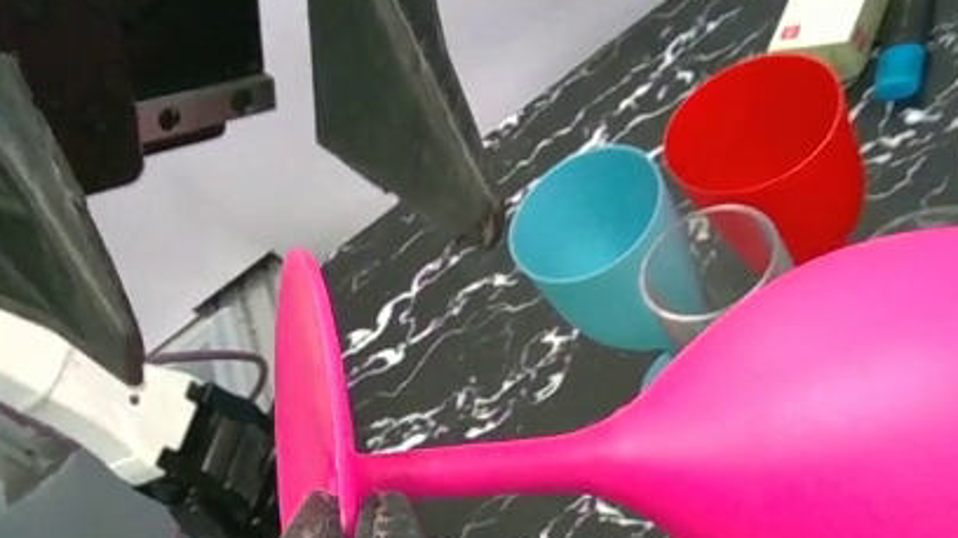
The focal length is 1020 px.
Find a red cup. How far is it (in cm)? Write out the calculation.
Position in the image: (761, 149)
Opposite edges: (690, 94), (866, 194)
Span in the image = sqrt((866 - 690)^2 + (194 - 94)^2) = 202 px
Physical span: about 9.6 cm
Depth = focal length * physical span / span in the image = 1020 * 9.6 / 202 = 48.5 cm
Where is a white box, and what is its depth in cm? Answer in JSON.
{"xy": [839, 1], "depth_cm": 66.2}
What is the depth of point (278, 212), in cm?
90.6
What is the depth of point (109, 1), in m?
0.22
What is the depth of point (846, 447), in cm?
16.0
